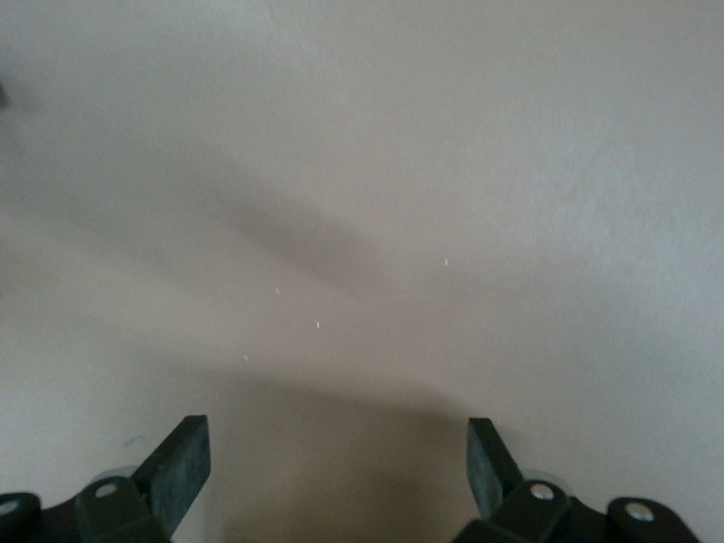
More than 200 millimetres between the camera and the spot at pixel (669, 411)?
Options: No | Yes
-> Yes
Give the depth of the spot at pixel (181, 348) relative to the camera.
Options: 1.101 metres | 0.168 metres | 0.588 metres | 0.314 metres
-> 0.314 metres
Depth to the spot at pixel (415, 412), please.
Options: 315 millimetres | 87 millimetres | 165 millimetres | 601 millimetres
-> 315 millimetres
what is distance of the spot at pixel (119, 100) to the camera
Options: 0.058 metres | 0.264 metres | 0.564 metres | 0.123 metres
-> 0.264 metres
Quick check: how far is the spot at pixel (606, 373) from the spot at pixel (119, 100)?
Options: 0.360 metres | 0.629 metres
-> 0.360 metres
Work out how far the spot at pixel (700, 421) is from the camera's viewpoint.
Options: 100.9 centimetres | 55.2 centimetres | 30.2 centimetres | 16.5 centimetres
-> 30.2 centimetres
